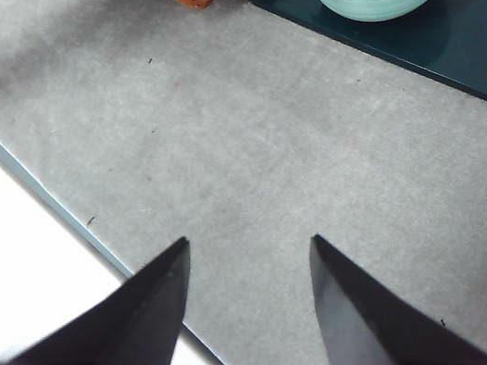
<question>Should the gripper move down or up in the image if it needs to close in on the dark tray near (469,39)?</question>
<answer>up</answer>
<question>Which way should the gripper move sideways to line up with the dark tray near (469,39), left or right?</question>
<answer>right</answer>
